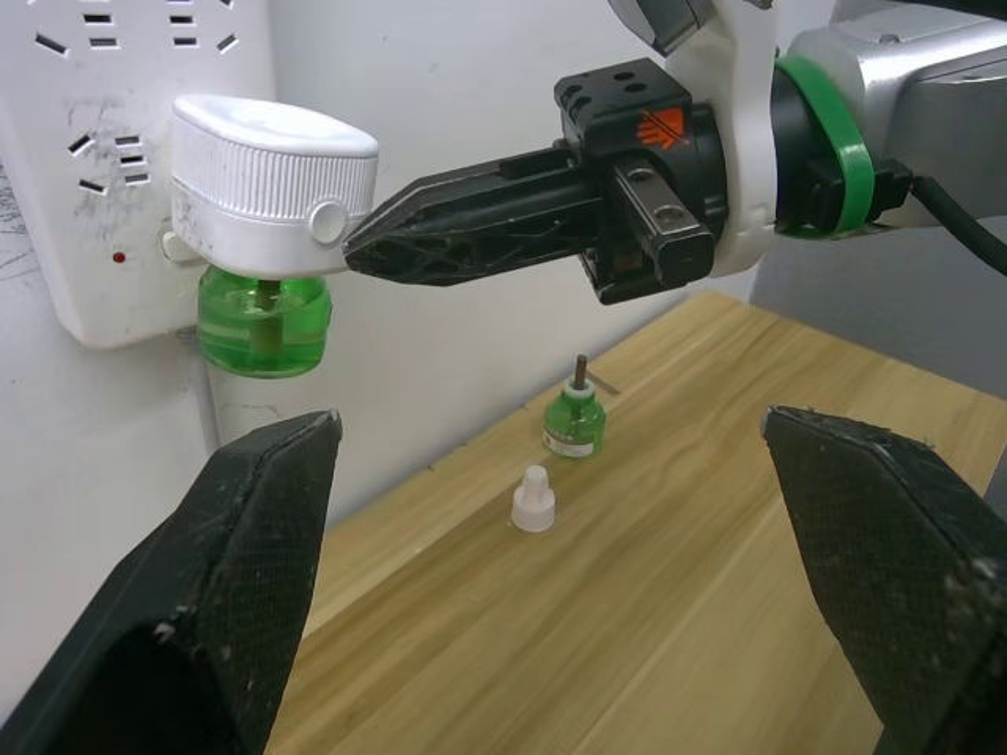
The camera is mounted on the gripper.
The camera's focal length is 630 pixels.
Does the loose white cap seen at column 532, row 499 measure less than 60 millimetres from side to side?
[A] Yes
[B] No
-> [A]
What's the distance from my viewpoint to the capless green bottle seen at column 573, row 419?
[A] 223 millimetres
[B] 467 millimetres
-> [B]
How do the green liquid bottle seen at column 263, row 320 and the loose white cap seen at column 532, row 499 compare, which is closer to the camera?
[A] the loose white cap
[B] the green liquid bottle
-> [B]
